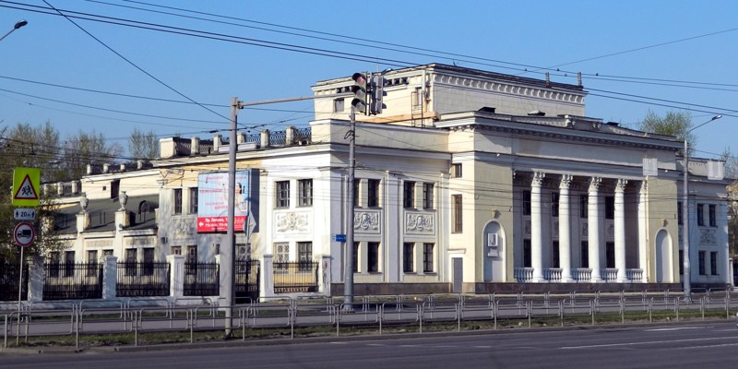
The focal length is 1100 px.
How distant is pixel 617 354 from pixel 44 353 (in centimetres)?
1374

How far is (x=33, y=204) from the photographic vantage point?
28531 millimetres

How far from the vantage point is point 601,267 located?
77000mm

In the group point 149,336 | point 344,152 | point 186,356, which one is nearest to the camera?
point 186,356

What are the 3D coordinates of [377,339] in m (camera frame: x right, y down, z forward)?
(0.26, 4.60, 32.78)

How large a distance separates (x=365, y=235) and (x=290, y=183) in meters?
5.43

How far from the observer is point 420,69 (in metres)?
75.2

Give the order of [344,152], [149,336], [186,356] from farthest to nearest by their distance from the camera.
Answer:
[344,152] → [149,336] → [186,356]

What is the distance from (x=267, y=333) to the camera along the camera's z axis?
32.8 metres

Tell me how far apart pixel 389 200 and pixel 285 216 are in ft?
20.9

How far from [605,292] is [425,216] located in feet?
46.0

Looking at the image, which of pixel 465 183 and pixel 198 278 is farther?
pixel 465 183

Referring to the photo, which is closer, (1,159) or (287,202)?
(1,159)

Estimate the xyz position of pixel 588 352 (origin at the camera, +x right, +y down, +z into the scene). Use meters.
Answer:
(5.02, 3.86, 25.25)

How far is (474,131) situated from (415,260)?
8.73 m

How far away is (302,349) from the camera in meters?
28.4

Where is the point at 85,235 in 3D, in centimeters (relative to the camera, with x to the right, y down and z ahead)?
(-1885, 340, 7319)

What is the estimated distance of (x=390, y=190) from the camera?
217 feet

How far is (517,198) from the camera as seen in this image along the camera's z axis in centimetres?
7231

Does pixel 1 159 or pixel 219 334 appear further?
pixel 1 159

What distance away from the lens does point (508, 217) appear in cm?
7019

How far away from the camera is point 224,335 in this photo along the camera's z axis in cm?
3139

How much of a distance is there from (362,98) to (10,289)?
72.5 ft
